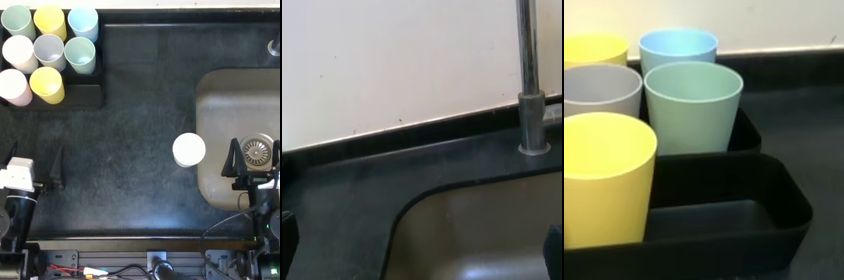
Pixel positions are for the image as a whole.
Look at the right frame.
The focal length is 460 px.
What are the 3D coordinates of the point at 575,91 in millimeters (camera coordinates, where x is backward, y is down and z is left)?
(-373, -41, 108)

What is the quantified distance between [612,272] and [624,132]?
90mm

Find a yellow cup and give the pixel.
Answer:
[595, 177]

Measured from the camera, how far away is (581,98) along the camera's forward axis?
37.7cm

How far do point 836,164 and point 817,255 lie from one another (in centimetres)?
12.2

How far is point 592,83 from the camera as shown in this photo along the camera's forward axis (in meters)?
0.38

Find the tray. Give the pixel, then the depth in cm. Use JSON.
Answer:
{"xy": [767, 198], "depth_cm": 35.4}

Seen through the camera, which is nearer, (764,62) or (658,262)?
(658,262)

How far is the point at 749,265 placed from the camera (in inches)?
11.76

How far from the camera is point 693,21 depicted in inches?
18.89

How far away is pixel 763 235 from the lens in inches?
11.26

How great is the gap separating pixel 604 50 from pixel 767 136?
0.18 meters

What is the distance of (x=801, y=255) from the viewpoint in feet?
1.06

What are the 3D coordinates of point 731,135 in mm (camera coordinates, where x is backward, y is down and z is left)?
(-397, -4, -22)

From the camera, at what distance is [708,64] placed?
383 mm

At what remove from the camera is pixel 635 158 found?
29.3 centimetres

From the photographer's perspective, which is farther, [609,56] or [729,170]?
[609,56]

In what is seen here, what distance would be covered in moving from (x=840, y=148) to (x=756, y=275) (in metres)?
0.19

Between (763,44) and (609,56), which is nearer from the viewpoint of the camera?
(609,56)
